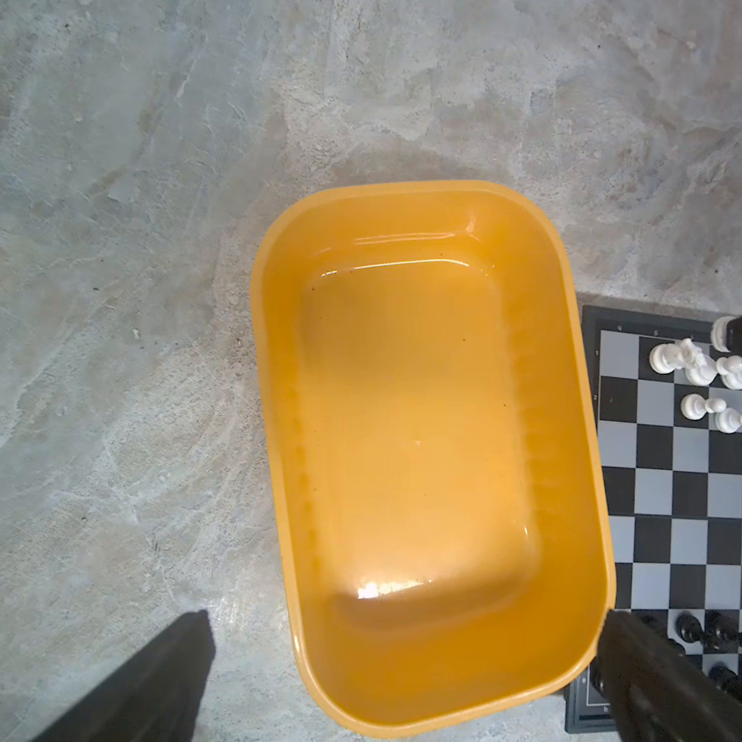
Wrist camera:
Which half of the picture would contain the part of the board at (733, 514), right or left, after a flip that keeps the top and bottom edges where they are? -> Left.
If you pull the board at (733, 514) toward the centre of the photo, on which side of it are you, left or right? -> Left.
